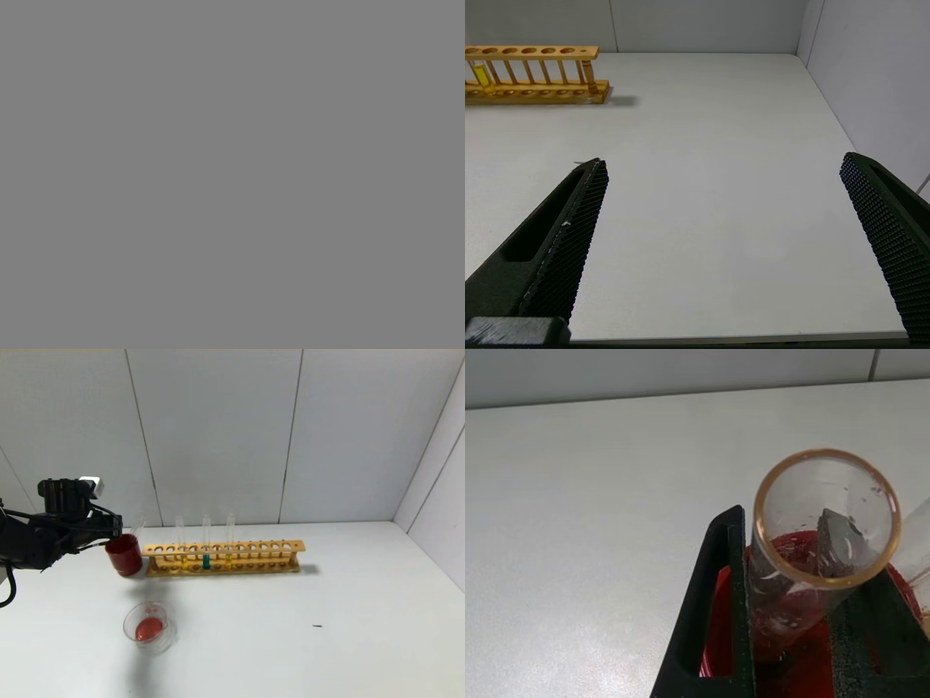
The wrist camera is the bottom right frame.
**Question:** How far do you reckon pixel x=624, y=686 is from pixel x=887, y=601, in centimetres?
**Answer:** Roughly 20 cm.

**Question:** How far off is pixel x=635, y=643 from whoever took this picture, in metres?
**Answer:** It's roughly 0.28 m from the lens.

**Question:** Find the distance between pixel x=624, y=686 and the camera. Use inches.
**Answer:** Estimated at 11 in.

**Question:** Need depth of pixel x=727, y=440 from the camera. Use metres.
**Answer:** It's 0.32 m away.

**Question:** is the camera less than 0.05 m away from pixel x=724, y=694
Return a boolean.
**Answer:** False

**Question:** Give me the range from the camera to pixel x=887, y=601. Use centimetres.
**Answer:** Somewhere near 9 cm.

